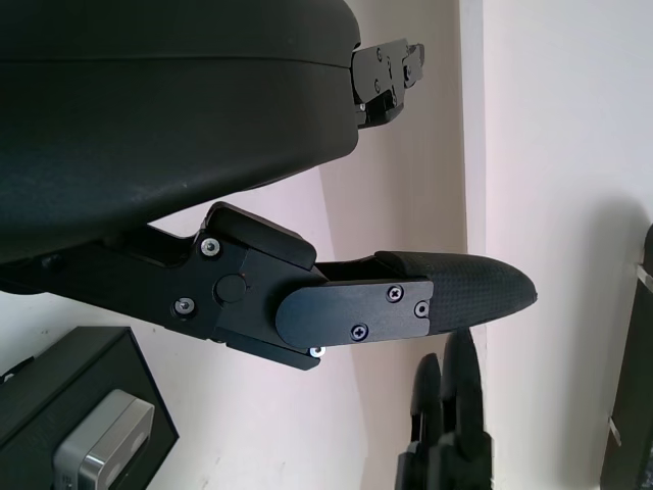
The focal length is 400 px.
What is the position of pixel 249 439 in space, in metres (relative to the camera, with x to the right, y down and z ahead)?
(-0.076, 0.197, 0.396)

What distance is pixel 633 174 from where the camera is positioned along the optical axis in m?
0.605

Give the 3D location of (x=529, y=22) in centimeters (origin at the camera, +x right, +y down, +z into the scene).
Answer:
(27.9, -30.0, 54.4)

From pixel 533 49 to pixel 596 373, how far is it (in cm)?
61.4

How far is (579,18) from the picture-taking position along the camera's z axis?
533 millimetres

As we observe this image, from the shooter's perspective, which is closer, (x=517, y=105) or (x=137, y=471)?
(x=137, y=471)

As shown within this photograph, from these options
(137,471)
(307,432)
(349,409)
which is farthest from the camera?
(349,409)

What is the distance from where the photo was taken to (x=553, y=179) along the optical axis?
0.628 m

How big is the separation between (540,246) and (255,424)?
0.546 m

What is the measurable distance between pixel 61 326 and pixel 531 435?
963 mm

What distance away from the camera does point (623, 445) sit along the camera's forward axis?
2.568 ft

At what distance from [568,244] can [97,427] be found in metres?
0.715

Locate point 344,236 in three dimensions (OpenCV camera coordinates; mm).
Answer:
(31, -9, 676)

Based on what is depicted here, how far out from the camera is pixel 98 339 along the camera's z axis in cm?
20.1

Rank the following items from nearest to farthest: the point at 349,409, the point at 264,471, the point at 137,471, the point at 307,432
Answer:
1. the point at 137,471
2. the point at 264,471
3. the point at 307,432
4. the point at 349,409

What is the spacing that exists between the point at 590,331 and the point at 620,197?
0.261m

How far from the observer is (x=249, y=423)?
39.5cm

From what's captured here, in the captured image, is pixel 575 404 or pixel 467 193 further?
pixel 575 404

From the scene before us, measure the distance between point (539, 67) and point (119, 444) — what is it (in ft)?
2.133

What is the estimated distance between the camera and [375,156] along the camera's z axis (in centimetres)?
61.0

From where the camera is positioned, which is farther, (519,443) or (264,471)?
(519,443)

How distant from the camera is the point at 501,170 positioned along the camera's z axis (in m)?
0.636

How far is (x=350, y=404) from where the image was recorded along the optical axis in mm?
753
